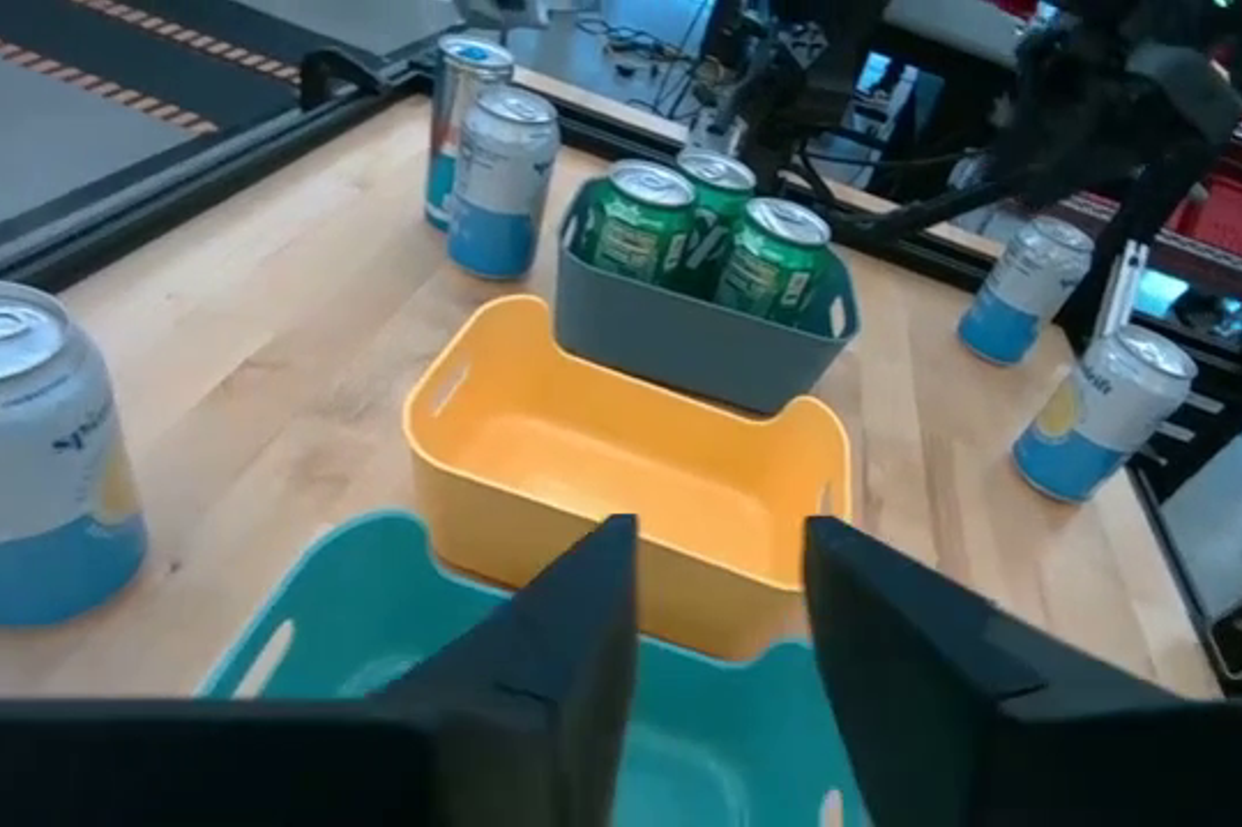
Would a person facing the camera see the green can at (775, 266) to the right of the blue can at (1040, 266)?
A. no
B. yes

B. yes

If the blue can at (1040, 266)'s image x-coordinate (increasing rightward) were mistakenly reported using the green can at (775, 266)'s, would the value be too large or too small?
A. too large
B. too small

B. too small

Sorting by position in the frame with the lowest in the image listed first, which of the green can at (775, 266) or the blue-and-silver soda can at (31, 514) comes first?
A. the blue-and-silver soda can
B. the green can

A. the blue-and-silver soda can

